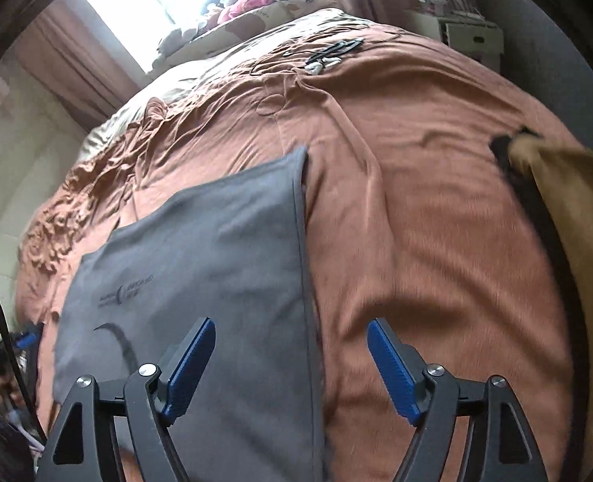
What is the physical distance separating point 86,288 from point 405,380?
55.3 cm

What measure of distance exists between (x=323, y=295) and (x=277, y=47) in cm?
72.2

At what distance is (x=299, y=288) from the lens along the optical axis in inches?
7.87

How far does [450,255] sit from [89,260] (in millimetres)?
640

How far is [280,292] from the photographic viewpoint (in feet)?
0.659

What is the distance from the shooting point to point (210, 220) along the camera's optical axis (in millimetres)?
286

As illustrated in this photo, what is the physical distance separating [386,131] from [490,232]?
172 millimetres

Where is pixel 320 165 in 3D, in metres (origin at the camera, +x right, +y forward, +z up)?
(0.027, 0.278, 0.086)

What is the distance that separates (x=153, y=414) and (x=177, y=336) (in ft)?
0.627

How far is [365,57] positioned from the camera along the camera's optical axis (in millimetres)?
327

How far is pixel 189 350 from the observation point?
0.084m

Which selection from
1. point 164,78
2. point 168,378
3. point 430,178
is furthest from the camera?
point 164,78

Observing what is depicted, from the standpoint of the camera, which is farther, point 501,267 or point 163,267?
point 163,267

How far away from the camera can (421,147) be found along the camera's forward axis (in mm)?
240

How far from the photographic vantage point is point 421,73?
0.950ft

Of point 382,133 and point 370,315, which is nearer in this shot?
point 370,315

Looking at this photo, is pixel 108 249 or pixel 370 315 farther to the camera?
pixel 108 249

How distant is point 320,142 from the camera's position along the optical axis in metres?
0.302

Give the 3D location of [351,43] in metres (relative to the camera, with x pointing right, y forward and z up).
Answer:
(0.110, 0.381, 0.398)

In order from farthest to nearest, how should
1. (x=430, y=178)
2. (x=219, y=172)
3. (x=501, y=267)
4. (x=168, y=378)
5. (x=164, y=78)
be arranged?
(x=164, y=78), (x=219, y=172), (x=430, y=178), (x=501, y=267), (x=168, y=378)

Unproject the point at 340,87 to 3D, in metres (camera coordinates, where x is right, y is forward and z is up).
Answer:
(0.071, 0.344, 0.245)

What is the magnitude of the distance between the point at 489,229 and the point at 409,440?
0.179m

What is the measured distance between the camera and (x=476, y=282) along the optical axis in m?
0.153
